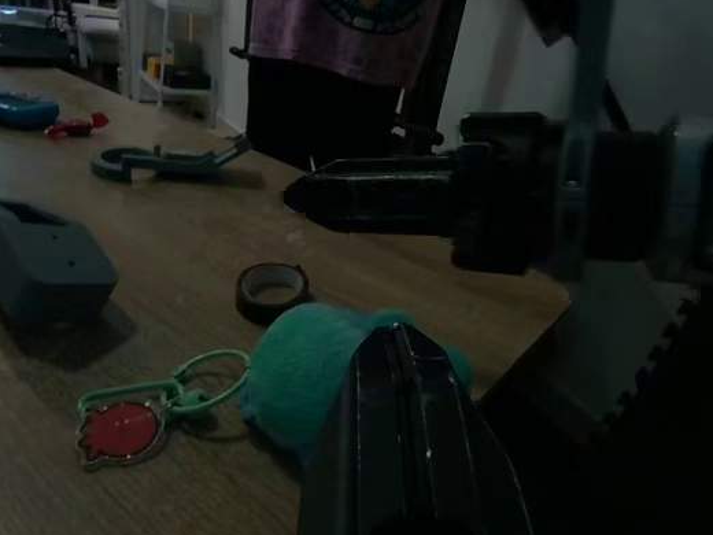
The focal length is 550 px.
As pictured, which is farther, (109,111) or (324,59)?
(324,59)

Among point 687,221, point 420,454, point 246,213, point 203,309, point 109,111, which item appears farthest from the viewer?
point 109,111

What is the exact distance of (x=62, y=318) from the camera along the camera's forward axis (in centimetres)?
29.0

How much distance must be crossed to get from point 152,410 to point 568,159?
0.668 feet

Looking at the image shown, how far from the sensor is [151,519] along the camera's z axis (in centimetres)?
20.3

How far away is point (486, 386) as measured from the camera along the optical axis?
0.996 ft

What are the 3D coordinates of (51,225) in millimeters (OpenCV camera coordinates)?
(-175, -24, 321)

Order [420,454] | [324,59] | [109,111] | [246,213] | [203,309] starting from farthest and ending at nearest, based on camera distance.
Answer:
[324,59]
[109,111]
[246,213]
[203,309]
[420,454]

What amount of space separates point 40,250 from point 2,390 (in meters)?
0.079

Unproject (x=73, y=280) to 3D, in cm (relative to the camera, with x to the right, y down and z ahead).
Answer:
(-14.3, 0.7, 28.2)

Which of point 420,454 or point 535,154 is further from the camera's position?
point 535,154

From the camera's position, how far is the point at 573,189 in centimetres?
20.3

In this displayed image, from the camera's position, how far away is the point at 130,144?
58.4cm

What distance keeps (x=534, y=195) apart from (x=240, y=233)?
0.270 metres

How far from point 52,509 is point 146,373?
3.25 inches

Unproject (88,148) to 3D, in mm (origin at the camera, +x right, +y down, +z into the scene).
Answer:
(-268, -118, 559)

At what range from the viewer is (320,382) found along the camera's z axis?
22.2cm

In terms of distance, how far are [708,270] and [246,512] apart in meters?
0.190

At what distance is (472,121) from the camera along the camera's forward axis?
0.224 m

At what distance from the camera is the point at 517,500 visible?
6.9 cm

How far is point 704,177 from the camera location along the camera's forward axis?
0.191 meters

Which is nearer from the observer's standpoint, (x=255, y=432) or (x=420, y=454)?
(x=420, y=454)

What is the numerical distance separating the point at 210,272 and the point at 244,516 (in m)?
0.193
